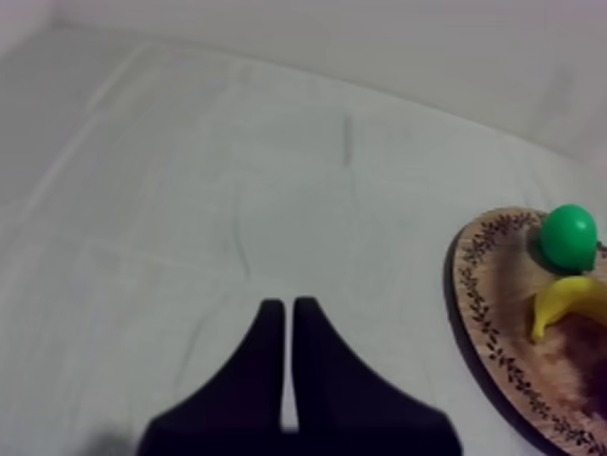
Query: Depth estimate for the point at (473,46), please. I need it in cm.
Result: 58 centimetres
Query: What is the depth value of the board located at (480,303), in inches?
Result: 15 inches
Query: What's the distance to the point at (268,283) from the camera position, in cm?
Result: 36 centimetres
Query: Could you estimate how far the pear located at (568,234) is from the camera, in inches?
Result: 17 inches
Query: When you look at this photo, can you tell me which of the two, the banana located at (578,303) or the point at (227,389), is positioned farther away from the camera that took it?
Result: The banana located at (578,303)
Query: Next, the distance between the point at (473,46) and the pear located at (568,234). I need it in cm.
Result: 30 centimetres
